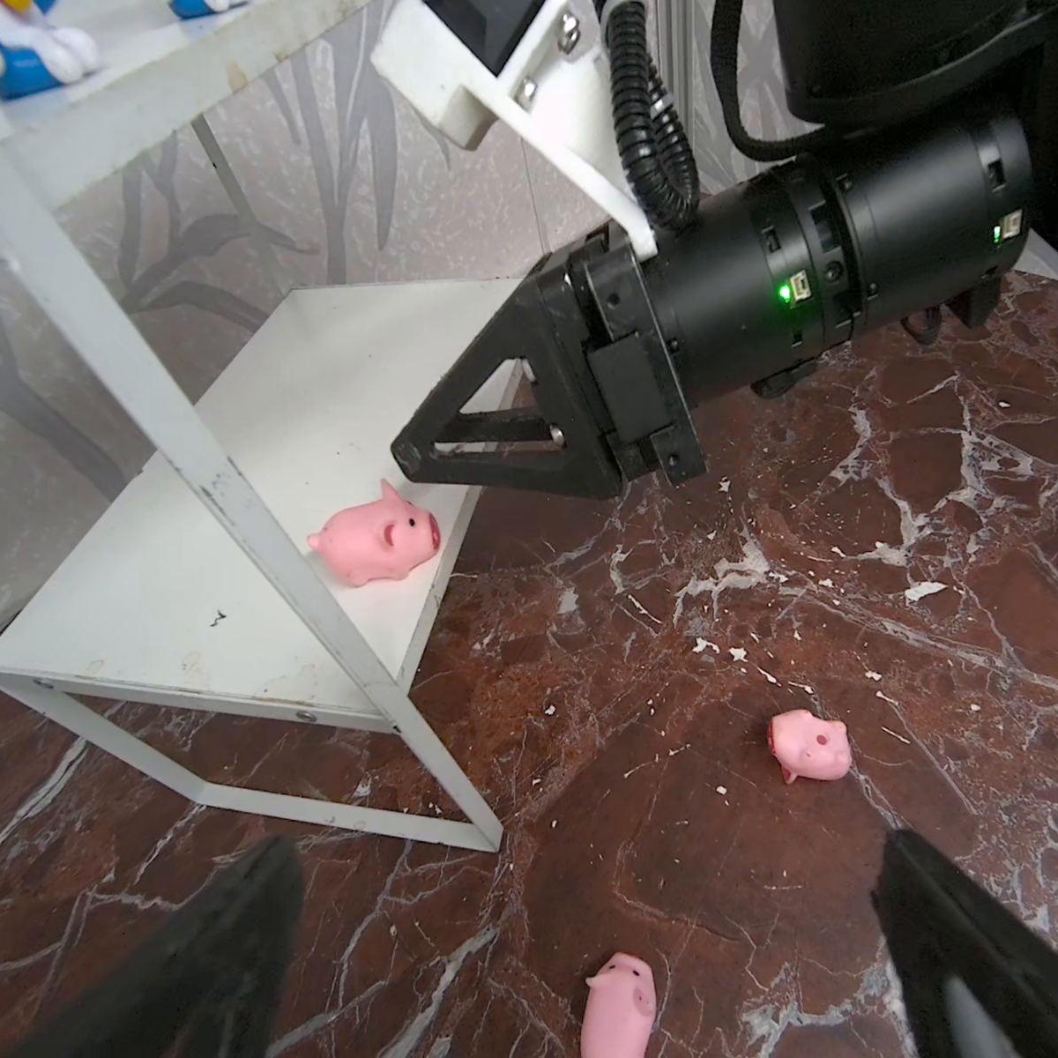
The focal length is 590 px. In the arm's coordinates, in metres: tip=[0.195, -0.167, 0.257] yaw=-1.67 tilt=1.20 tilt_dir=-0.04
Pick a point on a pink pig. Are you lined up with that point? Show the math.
Pink pig: pixel (378, 538)
Spot straight below the gripper: (660, 1021)
Gap right in the image ≈ -0.094 m
Gap up in the image ≈ 0.132 m
Image right, in the arm's axes = (cos(yaw), sin(yaw)) = (cos(-1.67), sin(-1.67)) = (-0.099, -0.995)
Image up, in the arm's axes = (-sin(yaw), cos(yaw)) = (0.995, -0.099)
Move = gap right × image right + gap up × image up = -0.094 × (-0.099, -0.995) + 0.132 × (0.995, -0.099) = (0.141, 0.080) m
New position = tip + move = (0.195, -0.167) + (0.141, 0.080) = (0.336, -0.087) m
Length of the move = √(0.141² + 0.080²) = 0.162 m
Lined up (within 0.02 m)? 0.162 ≥ 0.02, so no
